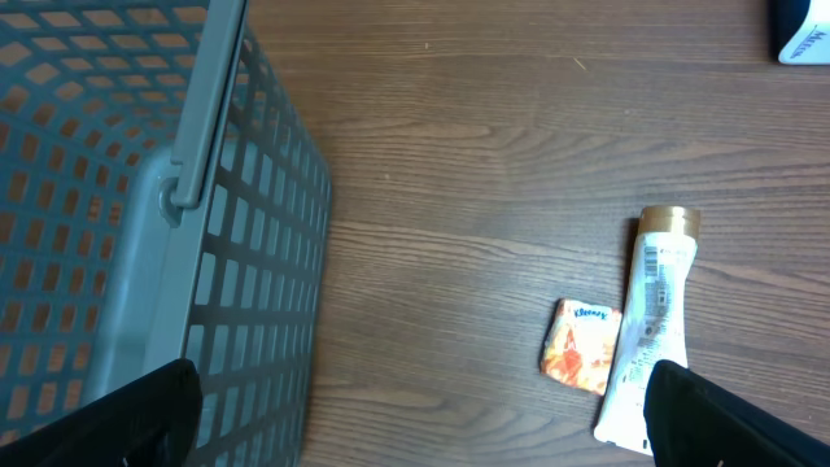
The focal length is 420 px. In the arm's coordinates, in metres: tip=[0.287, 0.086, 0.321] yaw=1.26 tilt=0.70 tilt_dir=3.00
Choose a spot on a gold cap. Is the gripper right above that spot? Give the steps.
Gold cap: at (672, 219)
Going straight down, the gripper lands at: (461, 348)
Error right in the image ≈ 0.183 m
Error up in the image ≈ 0.109 m
Image right, in the arm's axes = (cos(yaw), sin(yaw)) = (cos(1.26), sin(1.26)) = (0.306, 0.952)
Image up, in the arm's axes = (-sin(yaw), cos(yaw)) = (-0.952, 0.306)
Move = error right × image right + error up × image up = 0.183 × (0.306, 0.952) + 0.109 × (-0.952, 0.306) = (-0.048, 0.208) m
Target = tip + move = (0.287, 0.086) + (-0.048, 0.208) = (0.239, 0.294) m
Distance to move = √((-0.048)² + 0.208²) = 0.213 m
Lined up (within 0.02 m)? 0.213 ≥ 0.02, so no
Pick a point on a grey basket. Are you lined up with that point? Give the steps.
Grey basket: at (226, 212)
Going straight down, the gripper lands at: (461, 348)
Error right in the image ≈ -0.123 m
Error up in the image ≈ 0.077 m
Image right, in the arm's axes = (cos(yaw), sin(yaw)) = (cos(1.26), sin(1.26)) = (0.306, 0.952)
Image up, in the arm's axes = (-sin(yaw), cos(yaw)) = (-0.952, 0.306)
Move = error right × image right + error up × image up = -0.123 × (0.306, 0.952) + 0.077 × (-0.952, 0.306) = (-0.111, -0.094) m
Target = tip + move = (0.287, 0.086) + (-0.111, -0.094) = (0.176, -0.008) m
Distance to move = √((-0.111)² + (-0.094)²) = 0.145 m
Lined up (within 0.02 m)? 0.145 ≥ 0.02, so no
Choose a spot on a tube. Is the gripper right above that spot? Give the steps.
Tube: at (652, 336)
Going straight down, the gripper lands at: (461, 348)
Error right in the image ≈ 0.163 m
Error up in the image ≈ 0.012 m
Image right, in the arm's axes = (cos(yaw), sin(yaw)) = (cos(1.26), sin(1.26)) = (0.306, 0.952)
Image up, in the arm's axes = (-sin(yaw), cos(yaw)) = (-0.952, 0.306)
Move = error right × image right + error up × image up = 0.163 × (0.306, 0.952) + 0.012 × (-0.952, 0.306) = (0.038, 0.159) m
Target = tip + move = (0.287, 0.086) + (0.038, 0.159) = (0.325, 0.245) m
Distance to move = √(0.038² + 0.159²) = 0.163 m
Lined up (within 0.02 m)? 0.163 ≥ 0.02, so no
